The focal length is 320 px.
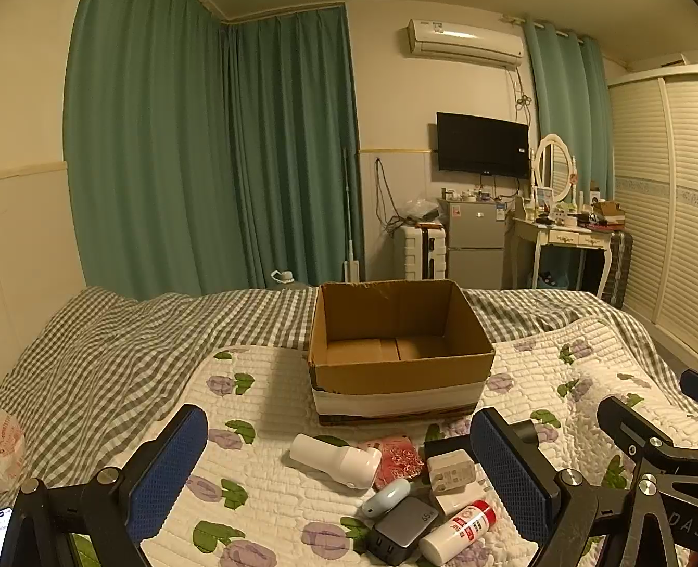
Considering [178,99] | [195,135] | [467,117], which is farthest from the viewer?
[467,117]

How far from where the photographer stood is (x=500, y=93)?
6.431 ft

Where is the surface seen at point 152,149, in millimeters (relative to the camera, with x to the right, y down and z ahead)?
(-896, -655, 1193)

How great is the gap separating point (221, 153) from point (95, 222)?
1.316 metres

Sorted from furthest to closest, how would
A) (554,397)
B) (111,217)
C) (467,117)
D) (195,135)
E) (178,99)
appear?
(467,117) → (195,135) → (178,99) → (111,217) → (554,397)

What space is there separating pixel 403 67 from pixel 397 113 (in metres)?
0.391

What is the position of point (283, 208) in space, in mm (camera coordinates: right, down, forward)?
(-493, -579, 2366)

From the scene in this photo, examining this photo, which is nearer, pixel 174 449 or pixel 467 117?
pixel 174 449

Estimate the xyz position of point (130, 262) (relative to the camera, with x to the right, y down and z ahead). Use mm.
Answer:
(-923, -114, 1137)

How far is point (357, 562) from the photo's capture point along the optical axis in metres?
0.209

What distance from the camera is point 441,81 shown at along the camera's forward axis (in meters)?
1.978

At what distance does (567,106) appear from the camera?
6.001ft

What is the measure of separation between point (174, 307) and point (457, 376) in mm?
661

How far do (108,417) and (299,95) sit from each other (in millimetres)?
2394

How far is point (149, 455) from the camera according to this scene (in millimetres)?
68

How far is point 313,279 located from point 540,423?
2.244 meters

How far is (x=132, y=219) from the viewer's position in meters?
1.111

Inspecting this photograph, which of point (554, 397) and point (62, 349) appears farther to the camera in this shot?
point (62, 349)

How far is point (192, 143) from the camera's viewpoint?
1.569 meters

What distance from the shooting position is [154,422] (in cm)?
30.4

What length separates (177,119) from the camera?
139.9cm

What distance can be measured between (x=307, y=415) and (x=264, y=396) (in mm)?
69
